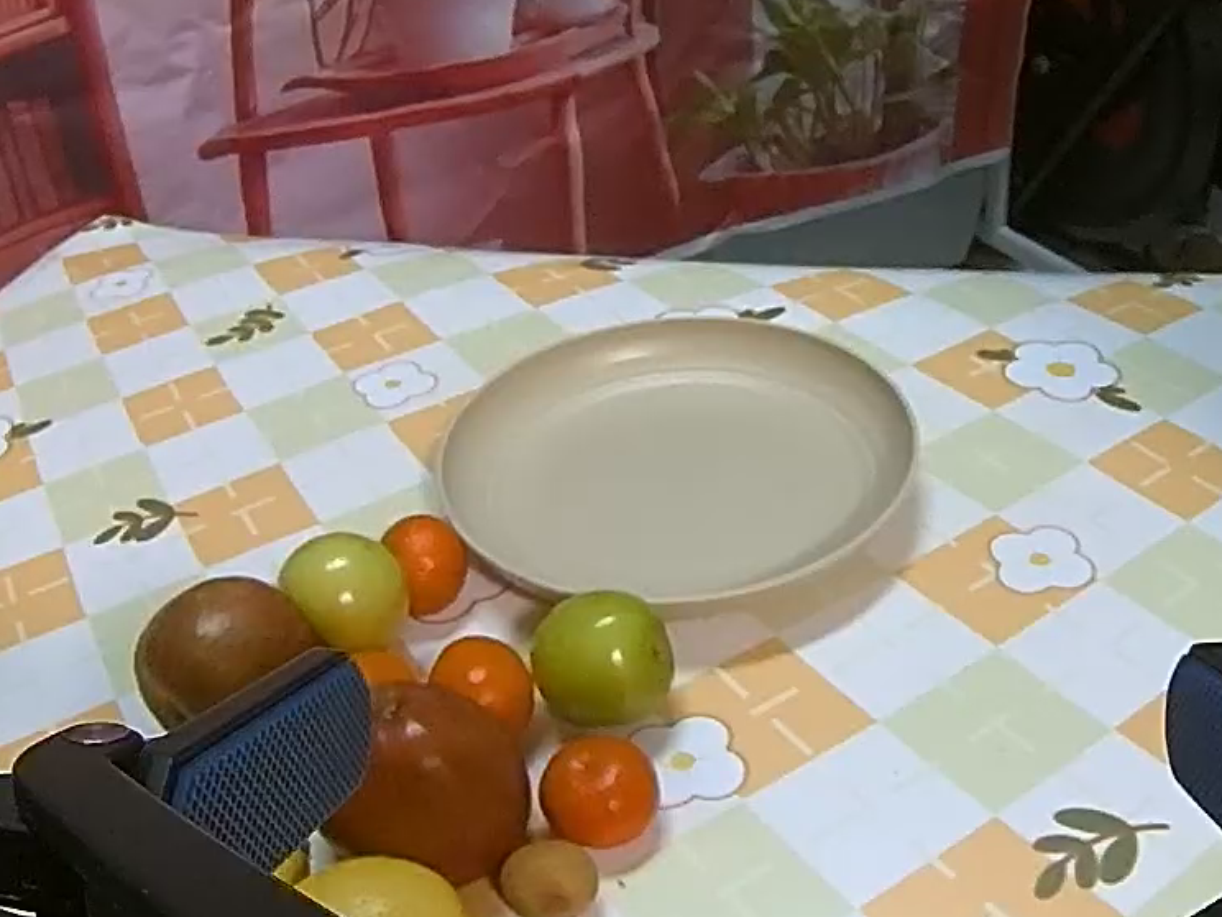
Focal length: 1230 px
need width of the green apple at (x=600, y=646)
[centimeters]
4.6 cm
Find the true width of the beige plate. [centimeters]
19.4 cm
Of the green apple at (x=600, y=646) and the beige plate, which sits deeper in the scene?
The beige plate
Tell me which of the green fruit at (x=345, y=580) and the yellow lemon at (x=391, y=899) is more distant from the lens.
The green fruit
